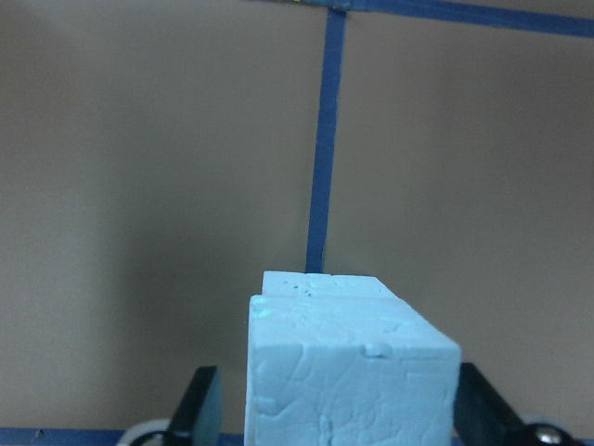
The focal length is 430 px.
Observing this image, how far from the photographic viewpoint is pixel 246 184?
0.737 feet

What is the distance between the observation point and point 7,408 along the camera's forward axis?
22.5cm

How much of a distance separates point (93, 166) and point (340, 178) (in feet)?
0.415

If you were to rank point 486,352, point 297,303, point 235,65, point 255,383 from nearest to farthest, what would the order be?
point 255,383
point 297,303
point 235,65
point 486,352

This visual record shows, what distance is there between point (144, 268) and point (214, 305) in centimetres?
4.1

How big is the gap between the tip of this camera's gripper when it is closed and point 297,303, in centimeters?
3.2

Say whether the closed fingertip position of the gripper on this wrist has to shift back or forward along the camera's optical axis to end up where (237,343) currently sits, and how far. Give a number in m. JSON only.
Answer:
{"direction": "forward", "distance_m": 0.071}

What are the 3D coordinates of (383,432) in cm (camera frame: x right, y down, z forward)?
(2.8, 6.8, 14.1)

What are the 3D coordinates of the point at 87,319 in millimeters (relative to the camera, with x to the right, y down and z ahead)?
(-110, 49, 224)

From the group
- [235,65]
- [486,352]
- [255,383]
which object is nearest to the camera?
[255,383]

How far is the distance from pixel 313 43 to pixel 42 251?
0.175 meters

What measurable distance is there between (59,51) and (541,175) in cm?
25.9

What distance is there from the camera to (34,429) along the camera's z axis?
226mm

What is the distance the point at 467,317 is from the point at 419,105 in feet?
0.390

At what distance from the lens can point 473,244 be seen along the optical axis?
9.31 inches

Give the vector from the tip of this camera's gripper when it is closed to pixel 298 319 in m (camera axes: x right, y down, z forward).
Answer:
(-0.013, -0.023, -0.004)

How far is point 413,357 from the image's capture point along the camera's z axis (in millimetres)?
141

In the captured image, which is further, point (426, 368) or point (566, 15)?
point (566, 15)

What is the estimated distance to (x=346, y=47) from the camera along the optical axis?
0.730ft

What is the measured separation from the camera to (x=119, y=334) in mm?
226

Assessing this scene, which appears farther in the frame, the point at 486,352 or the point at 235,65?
the point at 486,352

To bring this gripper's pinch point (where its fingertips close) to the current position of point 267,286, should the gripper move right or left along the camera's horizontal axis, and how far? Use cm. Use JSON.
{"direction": "left", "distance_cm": 2.8}

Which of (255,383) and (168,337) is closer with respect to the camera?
(255,383)

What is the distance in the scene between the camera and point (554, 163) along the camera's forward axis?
0.774ft

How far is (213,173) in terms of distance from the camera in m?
0.223

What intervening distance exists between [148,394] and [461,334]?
0.174 m

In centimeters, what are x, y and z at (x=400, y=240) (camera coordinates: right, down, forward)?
(5.5, 0.8, 23.3)
